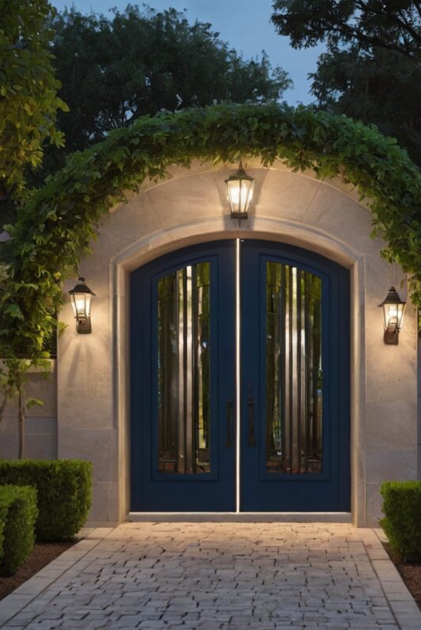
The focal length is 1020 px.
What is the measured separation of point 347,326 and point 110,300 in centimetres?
243

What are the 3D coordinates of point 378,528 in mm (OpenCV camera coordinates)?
(1618, 2065, 9864)

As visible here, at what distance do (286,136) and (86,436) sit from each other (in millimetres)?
3481

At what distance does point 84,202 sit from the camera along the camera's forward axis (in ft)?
32.4

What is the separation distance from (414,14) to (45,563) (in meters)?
16.5

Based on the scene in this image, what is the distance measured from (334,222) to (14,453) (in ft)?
12.9

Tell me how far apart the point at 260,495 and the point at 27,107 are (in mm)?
4956

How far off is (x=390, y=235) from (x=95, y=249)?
2.88m

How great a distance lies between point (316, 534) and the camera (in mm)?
9539

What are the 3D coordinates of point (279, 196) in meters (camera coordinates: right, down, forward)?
(0.68, -1.18, 10.20)

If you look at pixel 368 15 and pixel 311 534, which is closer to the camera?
pixel 311 534

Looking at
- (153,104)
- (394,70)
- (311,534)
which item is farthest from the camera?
(153,104)

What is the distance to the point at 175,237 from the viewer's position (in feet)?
33.4

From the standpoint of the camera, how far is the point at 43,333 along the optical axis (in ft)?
33.0

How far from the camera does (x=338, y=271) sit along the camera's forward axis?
10.5 metres

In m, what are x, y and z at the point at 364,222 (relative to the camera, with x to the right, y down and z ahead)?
(1.51, -0.91, 10.13)

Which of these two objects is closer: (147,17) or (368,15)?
(368,15)

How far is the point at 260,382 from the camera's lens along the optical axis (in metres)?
10.4

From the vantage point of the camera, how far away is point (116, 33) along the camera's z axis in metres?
25.4

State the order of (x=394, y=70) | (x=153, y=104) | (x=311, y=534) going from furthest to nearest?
(x=153, y=104) → (x=394, y=70) → (x=311, y=534)

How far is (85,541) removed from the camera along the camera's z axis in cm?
914

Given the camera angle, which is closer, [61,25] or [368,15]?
[368,15]

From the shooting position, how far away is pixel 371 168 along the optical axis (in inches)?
382
